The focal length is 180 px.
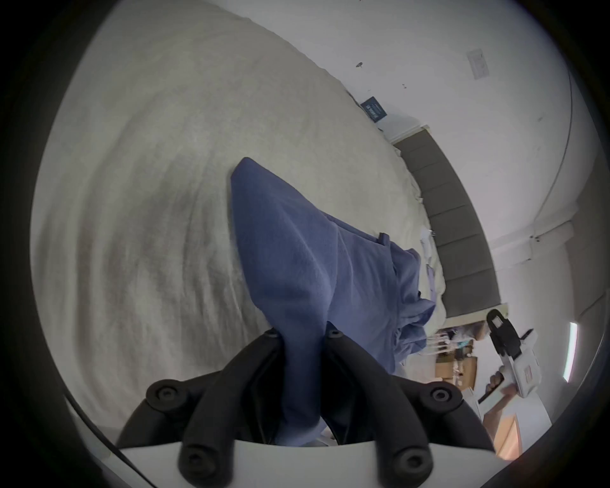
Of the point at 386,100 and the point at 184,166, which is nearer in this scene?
the point at 184,166

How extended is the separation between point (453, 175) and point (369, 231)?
2.810 feet

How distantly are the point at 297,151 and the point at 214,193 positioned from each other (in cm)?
12.4

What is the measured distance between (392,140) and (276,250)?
1.37 meters

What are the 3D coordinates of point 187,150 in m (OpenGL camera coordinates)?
(-0.085, 0.069, -0.101)

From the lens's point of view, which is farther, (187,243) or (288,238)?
(288,238)

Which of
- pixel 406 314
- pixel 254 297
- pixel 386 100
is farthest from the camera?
pixel 386 100

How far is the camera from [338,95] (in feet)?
1.60

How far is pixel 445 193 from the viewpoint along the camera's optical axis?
710 millimetres

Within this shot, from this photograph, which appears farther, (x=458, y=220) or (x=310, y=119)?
(x=458, y=220)

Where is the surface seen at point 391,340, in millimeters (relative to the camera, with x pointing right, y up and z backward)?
(120, -134, -210)

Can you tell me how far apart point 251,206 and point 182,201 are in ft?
0.15

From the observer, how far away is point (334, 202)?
8.83 inches

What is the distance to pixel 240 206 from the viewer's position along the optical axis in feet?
0.39

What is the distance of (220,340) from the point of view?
9.0cm

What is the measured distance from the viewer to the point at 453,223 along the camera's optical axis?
2.137 feet

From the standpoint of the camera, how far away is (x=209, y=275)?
97 millimetres

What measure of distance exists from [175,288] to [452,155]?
6.044ft

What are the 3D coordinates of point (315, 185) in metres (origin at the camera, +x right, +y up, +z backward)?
(0.012, 0.069, -0.204)

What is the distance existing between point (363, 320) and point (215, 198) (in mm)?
187

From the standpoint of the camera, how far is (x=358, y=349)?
2.85 inches

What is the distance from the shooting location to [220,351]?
0.09 m

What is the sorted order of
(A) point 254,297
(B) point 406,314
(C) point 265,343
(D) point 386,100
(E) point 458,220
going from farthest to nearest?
(D) point 386,100
(E) point 458,220
(B) point 406,314
(A) point 254,297
(C) point 265,343
